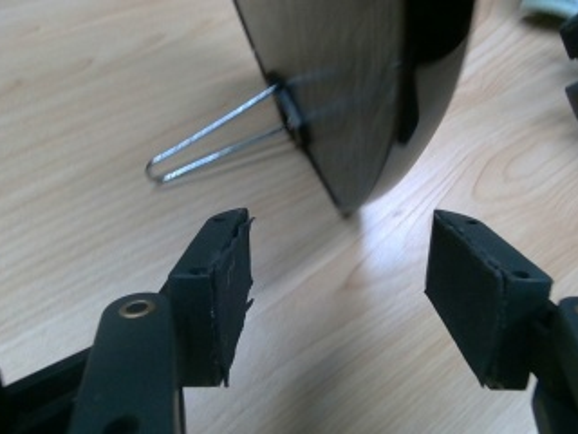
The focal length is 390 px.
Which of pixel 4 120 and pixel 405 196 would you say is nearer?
pixel 405 196

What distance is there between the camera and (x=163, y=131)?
0.210 meters

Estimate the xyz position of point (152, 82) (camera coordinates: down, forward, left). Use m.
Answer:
(-0.081, 0.237, 0.081)

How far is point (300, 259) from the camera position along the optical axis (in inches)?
6.28

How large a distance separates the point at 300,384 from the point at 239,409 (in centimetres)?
2.1

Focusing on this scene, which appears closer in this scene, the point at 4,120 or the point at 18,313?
the point at 18,313

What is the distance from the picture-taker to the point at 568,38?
224 mm

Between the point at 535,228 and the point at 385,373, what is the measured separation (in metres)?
0.094

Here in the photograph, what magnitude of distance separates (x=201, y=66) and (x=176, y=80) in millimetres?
20

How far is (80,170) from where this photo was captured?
0.194 metres

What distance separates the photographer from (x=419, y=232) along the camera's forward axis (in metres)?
0.166

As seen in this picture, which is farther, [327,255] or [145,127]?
[145,127]

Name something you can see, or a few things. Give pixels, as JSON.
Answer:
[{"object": "thin wire prop", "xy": [210, 147]}]

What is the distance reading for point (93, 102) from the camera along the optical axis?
22.7 cm

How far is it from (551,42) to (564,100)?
6.5cm

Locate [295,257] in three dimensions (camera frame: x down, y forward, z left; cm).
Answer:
(1.7, 16.0, -0.3)

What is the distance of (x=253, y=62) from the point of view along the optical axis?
248mm

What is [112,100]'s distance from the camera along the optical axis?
0.227 metres
